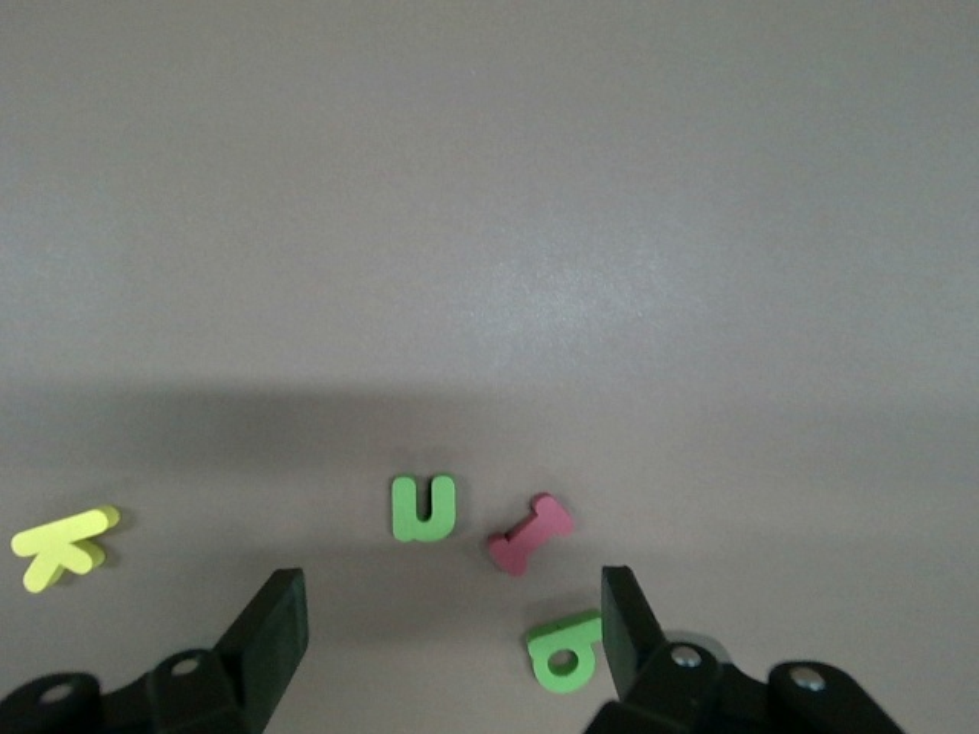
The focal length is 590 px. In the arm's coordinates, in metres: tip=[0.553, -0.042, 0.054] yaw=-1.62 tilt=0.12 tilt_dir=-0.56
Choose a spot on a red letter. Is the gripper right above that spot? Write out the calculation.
Red letter: pixel (531, 534)
Going straight down, the gripper lands at: (453, 529)
Offset right in the image ≈ 0.028 m
Offset up in the image ≈ -0.002 m
Image right, in the arm's axes = (cos(yaw), sin(yaw)) = (cos(-1.62), sin(-1.62)) = (-0.049, -0.999)
Image up, in the arm's axes = (-sin(yaw), cos(yaw)) = (0.999, -0.049)
Move = offset right × image right + offset up × image up = 0.028 × (-0.049, -0.999) + (-0.002) × (0.999, -0.049) = (-0.003, -0.028) m
Goal = tip + move = (0.553, -0.042) + (-0.003, -0.028) = (0.550, -0.070) m
Distance to move = √((-0.003)² + (-0.028)²) = 0.028 m
Lined up (within 0.02 m)? 0.028 ≥ 0.02, so no
